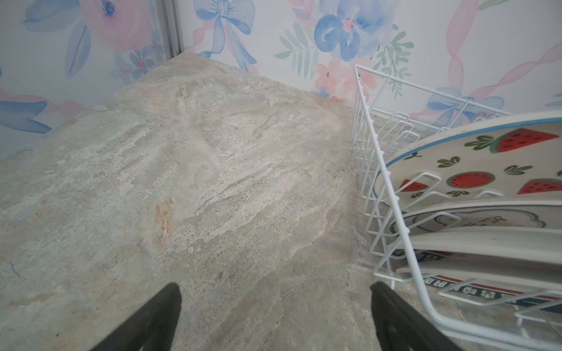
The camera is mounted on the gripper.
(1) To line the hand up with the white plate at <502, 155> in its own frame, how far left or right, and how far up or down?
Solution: 186 millimeters right; 33 millimeters up
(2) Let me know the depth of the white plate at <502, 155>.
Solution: Approx. 160 millimeters
